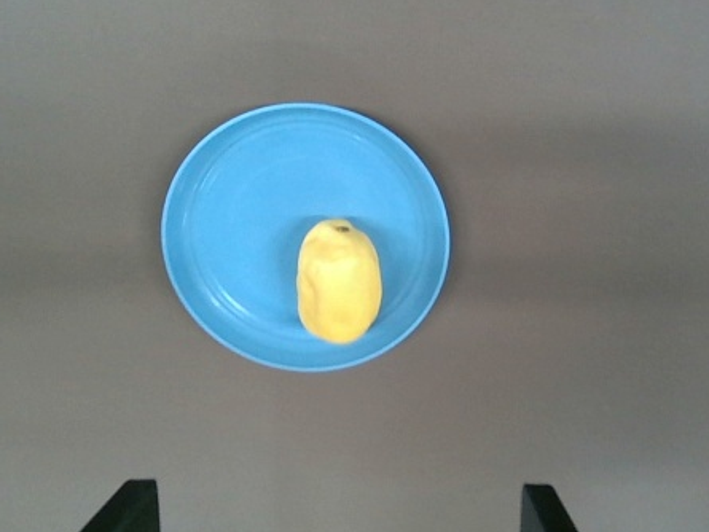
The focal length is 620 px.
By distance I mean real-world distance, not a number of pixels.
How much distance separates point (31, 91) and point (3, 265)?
0.436 ft

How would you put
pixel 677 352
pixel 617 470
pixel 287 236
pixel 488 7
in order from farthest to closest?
pixel 617 470 > pixel 677 352 > pixel 287 236 > pixel 488 7

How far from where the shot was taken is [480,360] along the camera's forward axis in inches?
19.22

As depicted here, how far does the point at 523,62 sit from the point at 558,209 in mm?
107

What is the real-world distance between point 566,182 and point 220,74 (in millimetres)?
248

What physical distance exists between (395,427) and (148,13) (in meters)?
0.358

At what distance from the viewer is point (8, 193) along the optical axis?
445 mm

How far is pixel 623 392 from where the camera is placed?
49.6cm

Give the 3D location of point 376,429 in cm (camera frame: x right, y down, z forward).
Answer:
(1.9, 13.7, 51.6)

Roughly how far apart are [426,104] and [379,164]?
2.01 inches

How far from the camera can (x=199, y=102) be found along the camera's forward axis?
418mm

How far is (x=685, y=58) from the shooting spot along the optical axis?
15.62 inches

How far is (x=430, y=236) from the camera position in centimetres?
43.7

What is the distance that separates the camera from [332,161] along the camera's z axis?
0.427 metres

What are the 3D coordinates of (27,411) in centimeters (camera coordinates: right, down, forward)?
(-26.8, 12.0, 51.7)

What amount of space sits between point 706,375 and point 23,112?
0.550 metres

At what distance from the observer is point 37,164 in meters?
0.437

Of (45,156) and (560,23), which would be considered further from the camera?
(45,156)

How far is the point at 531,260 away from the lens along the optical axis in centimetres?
45.4

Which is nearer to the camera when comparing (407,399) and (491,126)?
(491,126)

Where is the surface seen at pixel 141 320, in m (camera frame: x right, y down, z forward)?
(-0.164, 0.042, 0.482)

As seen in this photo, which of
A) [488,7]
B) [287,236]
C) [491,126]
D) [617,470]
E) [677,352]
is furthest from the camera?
[617,470]

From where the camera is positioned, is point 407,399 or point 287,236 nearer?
point 287,236
